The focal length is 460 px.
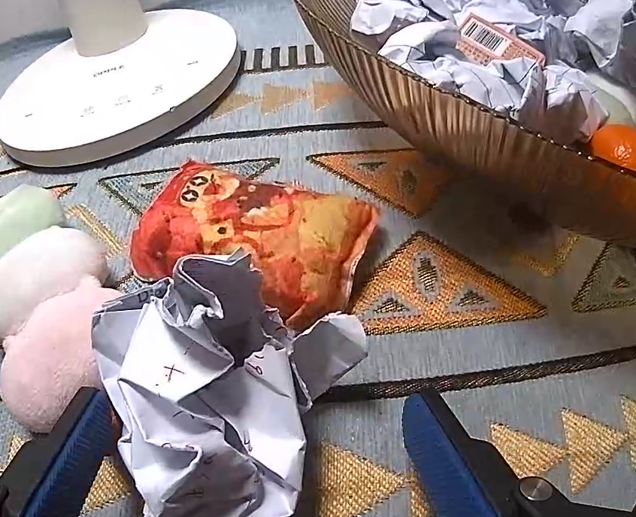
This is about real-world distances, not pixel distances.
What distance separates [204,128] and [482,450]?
195mm

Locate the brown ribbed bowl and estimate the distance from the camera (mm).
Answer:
(471,138), 119 mm

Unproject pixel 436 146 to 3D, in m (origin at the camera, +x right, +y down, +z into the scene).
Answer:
(0.038, -0.035, 0.140)

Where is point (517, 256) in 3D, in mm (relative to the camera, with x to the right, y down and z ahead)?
(78, -1, 170)

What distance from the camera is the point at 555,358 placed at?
14.3 cm

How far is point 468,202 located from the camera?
0.186m

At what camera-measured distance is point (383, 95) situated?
0.445ft

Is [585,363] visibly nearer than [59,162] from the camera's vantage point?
Yes

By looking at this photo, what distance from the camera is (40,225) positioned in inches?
6.18

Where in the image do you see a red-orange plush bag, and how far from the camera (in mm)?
(253,235), 150 mm

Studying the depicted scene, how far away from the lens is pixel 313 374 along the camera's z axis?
4.74 inches

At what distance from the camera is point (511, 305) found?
0.157 m

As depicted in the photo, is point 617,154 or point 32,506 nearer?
point 32,506

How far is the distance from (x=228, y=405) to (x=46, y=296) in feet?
0.260

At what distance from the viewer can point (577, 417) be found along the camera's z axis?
0.427 ft

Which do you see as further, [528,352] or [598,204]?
[528,352]

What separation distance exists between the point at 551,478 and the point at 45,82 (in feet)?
1.068

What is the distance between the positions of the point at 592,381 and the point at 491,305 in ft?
0.155

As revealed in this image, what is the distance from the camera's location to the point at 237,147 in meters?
0.211

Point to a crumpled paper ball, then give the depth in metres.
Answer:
(216, 401), 0.099 metres

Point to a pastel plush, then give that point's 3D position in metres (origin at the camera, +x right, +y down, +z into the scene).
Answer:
(36, 281), at (-0.094, 0.007, 0.135)
